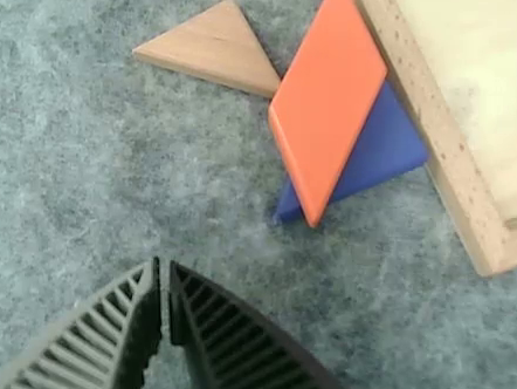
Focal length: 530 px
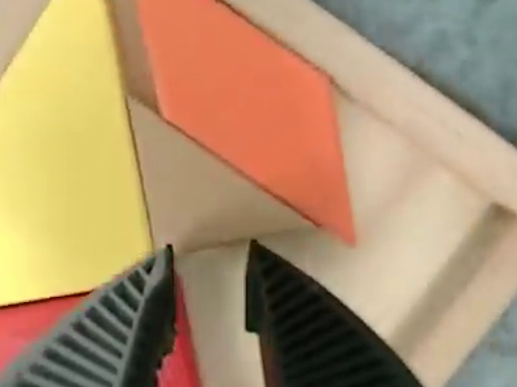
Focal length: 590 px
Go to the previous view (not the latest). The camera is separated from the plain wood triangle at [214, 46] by 143 mm.
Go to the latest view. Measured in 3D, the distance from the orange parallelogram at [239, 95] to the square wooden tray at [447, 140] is 41 mm.
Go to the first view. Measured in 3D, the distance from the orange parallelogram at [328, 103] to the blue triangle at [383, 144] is 21 mm.
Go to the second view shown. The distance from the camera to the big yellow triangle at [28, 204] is 117 mm.
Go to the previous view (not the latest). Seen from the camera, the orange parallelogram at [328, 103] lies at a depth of 128 mm.
